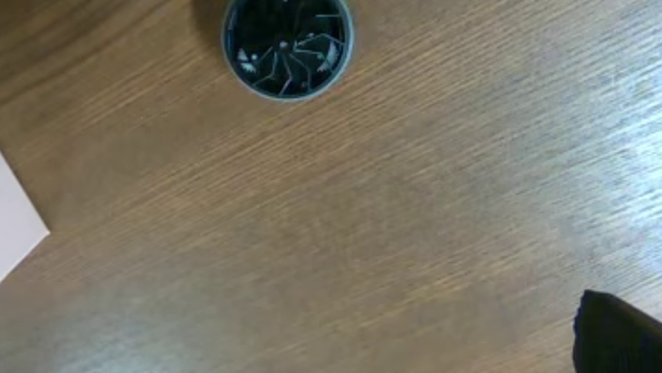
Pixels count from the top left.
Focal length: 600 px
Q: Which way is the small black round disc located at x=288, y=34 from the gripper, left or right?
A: Easy: right.
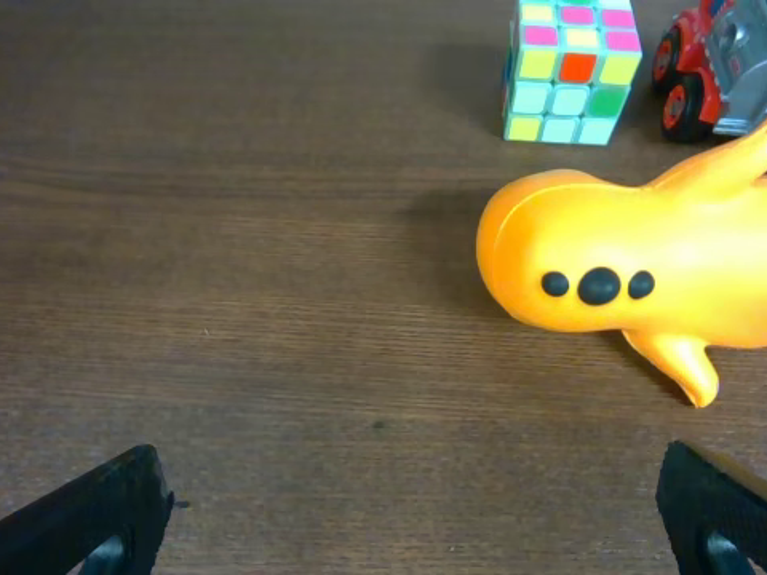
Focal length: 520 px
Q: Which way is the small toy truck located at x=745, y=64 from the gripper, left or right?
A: Easy: right.
